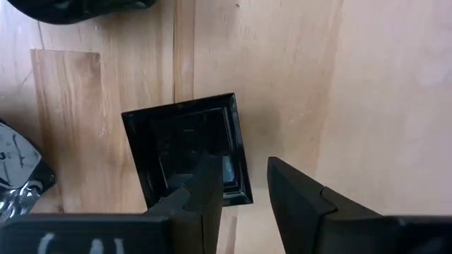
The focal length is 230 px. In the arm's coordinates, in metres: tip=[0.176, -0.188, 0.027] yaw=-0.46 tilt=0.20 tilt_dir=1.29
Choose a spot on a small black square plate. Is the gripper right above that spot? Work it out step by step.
Small black square plate: pixel (188, 147)
Going straight down, the gripper lands at: (247, 156)
Offset right in the image ≈ -0.034 m
Offset up in the image ≈ 0.005 m
Image right, in the arm's axes = (cos(yaw), sin(yaw)) = (cos(-0.46), sin(-0.46)) = (0.896, -0.444)
Image up, in the arm's axes = (-sin(yaw), cos(yaw)) = (0.444, 0.896)
Move = offset right × image right + offset up × image up = -0.034 × (0.896, -0.444) + 0.005 × (0.444, 0.896) = (-0.028, 0.020) m
Goal = tip + move = (0.176, -0.188) + (-0.028, 0.020) = (0.148, -0.168) m
Length of the move = √((-0.028)² + 0.020²) = 0.034 m
Lined up (within 0.02 m)? 0.034 ≥ 0.02, so no
